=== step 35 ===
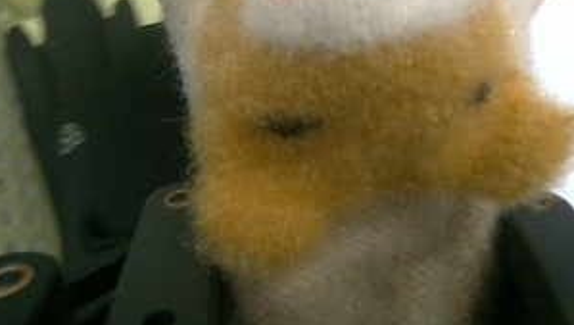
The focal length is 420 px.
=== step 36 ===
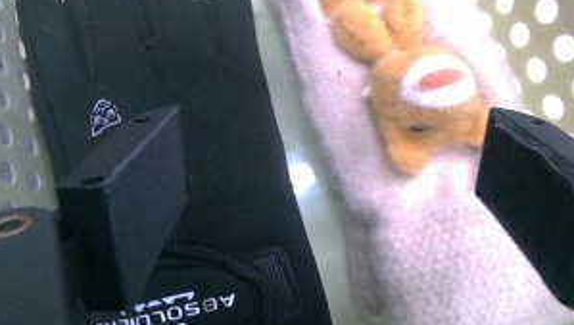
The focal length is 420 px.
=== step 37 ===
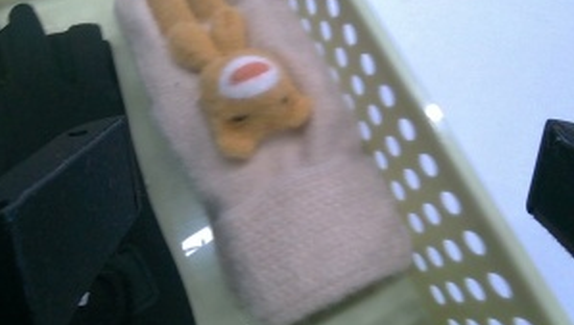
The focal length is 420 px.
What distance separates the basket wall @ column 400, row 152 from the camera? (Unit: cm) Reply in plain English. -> Approximately 16.2 centimetres.
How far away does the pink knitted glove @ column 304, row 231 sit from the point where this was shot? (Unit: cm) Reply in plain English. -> Roughly 16.2 centimetres from the viewpoint.
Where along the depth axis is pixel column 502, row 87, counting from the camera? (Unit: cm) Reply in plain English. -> Depth: 24.0 centimetres.
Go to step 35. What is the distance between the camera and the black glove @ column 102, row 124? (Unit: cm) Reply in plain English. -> Somewhere near 21.2 centimetres.
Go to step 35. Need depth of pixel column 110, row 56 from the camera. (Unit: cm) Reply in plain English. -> 22.0 centimetres or so.
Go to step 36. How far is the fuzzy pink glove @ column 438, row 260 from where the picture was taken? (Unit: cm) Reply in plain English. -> About 14.2 centimetres.
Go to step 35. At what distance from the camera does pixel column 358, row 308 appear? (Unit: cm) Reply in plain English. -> Close to 6.7 centimetres.
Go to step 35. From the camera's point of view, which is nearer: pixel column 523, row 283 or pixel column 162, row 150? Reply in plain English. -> Pixel column 523, row 283, by the look of it.
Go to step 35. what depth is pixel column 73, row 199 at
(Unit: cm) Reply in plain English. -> The camera is 21.0 centimetres from pixel column 73, row 199.
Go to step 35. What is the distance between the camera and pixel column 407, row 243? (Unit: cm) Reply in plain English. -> It's 6.3 centimetres away.
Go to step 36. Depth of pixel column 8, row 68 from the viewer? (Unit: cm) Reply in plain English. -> 17.2 centimetres or so.
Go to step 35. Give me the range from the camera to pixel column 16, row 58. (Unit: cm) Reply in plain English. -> About 22.8 centimetres from the camera.
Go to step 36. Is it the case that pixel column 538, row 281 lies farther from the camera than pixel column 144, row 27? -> No
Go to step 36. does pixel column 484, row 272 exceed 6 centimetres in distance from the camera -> Yes
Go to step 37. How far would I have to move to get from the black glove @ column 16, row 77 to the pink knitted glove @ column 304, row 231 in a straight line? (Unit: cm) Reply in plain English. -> It comes to 14.7 centimetres.
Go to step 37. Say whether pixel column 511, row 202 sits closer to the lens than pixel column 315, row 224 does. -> No
